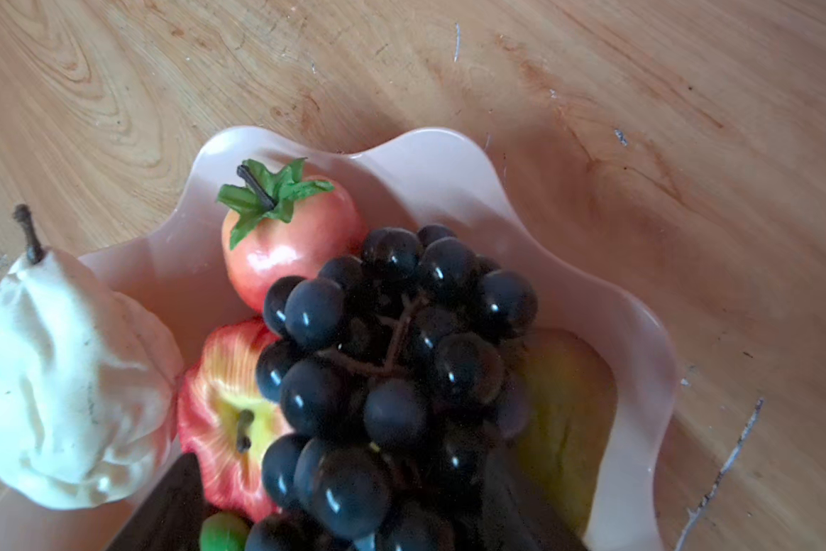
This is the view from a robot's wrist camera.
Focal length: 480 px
Prompt: Looking at the image, how far left or right of the fingertips is the fruit bowl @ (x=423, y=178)?
A) 33 millimeters to the left B) 33 millimeters to the right
Response: B

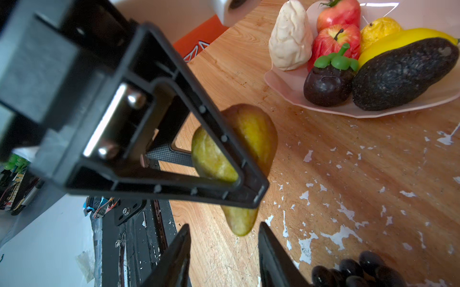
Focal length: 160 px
Prompt: Looking at the image, how far left or right of the fingertips is the avocado @ (x=396, y=76)?
A) 163 millimeters to the right B) 163 millimeters to the left
Response: A

